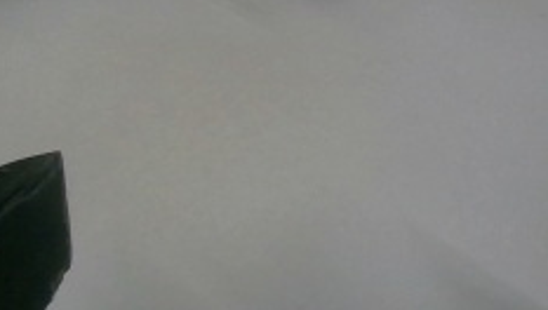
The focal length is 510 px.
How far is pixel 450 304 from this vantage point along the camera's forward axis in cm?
15.1

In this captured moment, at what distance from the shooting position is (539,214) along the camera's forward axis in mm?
175

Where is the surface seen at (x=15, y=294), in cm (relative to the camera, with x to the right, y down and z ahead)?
(-3.5, 1.9, 6.9)

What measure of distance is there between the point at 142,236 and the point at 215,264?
28mm

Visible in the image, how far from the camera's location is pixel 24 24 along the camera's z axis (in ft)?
0.923

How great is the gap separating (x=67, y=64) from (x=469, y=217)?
0.197m

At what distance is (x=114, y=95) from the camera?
0.755ft

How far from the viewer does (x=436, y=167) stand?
0.633ft

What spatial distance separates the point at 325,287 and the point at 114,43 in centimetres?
17.6

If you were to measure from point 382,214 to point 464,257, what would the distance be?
0.029 meters

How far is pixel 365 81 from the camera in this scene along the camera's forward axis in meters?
0.234

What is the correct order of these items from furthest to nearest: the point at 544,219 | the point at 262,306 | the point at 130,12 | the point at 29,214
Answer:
the point at 130,12 → the point at 544,219 → the point at 262,306 → the point at 29,214

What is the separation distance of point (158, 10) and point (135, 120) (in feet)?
0.329

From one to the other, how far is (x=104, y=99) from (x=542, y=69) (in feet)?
0.660

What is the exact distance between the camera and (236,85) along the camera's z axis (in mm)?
234

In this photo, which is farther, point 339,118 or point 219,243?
point 339,118

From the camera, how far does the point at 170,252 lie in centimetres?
16.6

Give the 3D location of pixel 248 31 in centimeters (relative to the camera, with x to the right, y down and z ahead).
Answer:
(-1.4, -6.5, 27.0)

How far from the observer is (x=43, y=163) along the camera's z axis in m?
0.078

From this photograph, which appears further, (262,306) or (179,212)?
(179,212)

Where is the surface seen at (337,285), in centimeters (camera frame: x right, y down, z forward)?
(1.9, 4.0, 15.7)

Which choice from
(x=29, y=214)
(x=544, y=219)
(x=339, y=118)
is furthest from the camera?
(x=339, y=118)

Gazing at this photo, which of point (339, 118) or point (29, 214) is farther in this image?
point (339, 118)
